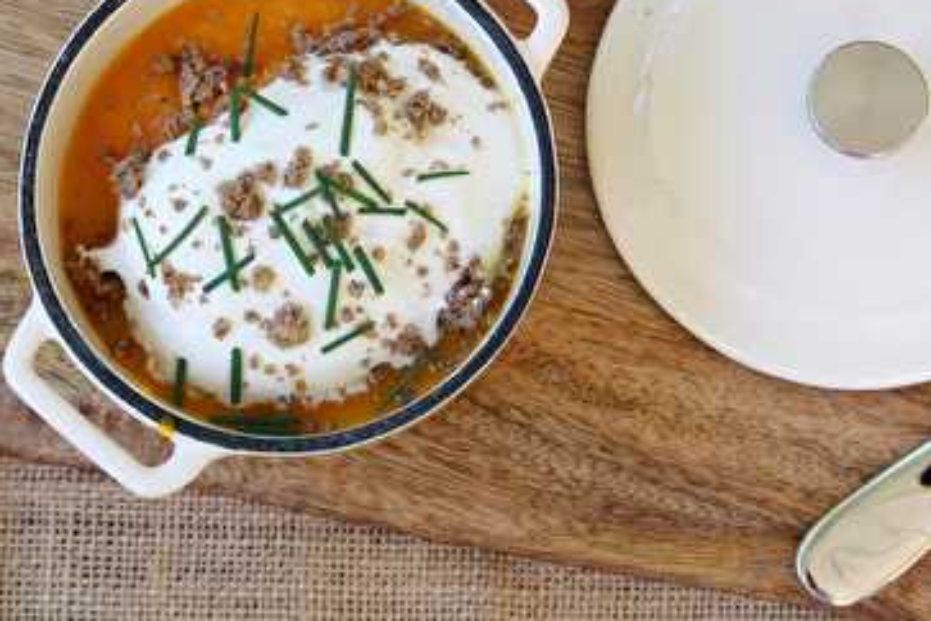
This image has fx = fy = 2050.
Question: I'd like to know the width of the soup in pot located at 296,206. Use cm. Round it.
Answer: approximately 9 centimetres

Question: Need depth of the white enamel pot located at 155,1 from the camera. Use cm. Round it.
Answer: approximately 40 centimetres

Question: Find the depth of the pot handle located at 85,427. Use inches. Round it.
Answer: approximately 15 inches

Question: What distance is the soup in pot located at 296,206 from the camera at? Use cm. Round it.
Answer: approximately 38 centimetres

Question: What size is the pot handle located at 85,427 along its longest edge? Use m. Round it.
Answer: approximately 0.04 metres

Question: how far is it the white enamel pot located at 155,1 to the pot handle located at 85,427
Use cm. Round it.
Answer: approximately 8 centimetres

